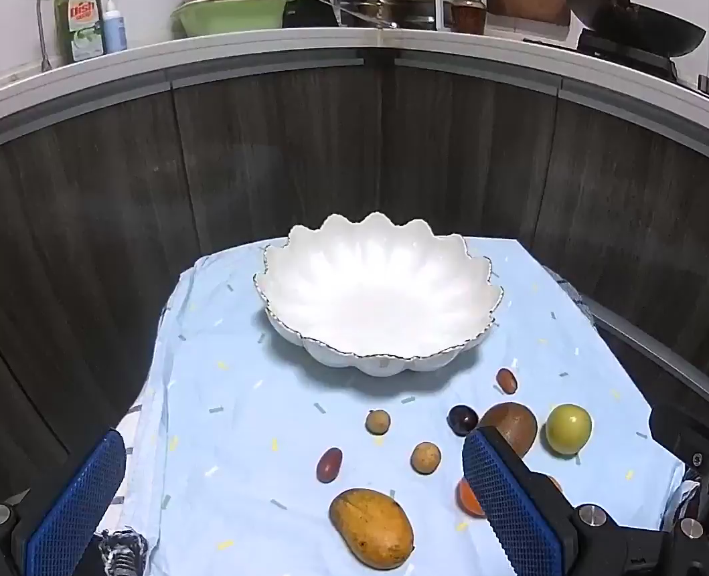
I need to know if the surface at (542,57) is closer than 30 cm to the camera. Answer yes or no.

no

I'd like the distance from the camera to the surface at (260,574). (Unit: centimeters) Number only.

24.5

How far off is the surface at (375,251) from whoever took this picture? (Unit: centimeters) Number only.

57.7

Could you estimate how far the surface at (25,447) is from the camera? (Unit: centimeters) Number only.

55.2

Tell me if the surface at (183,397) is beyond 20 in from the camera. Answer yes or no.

no

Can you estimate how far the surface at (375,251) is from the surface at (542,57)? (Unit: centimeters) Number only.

40.3

